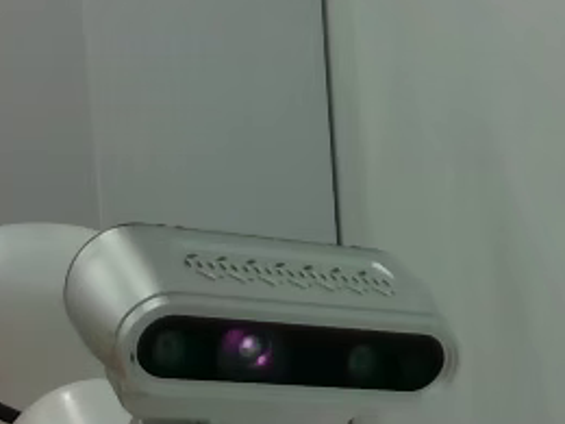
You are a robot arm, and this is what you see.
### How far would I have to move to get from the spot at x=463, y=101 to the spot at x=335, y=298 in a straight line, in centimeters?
129.9 cm

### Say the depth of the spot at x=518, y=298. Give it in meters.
1.449 m

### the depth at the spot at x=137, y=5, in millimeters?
1993 mm

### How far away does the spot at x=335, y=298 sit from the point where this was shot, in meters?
0.302 m

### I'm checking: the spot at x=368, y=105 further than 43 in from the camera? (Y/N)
Y

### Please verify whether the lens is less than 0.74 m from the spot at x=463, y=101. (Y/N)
N

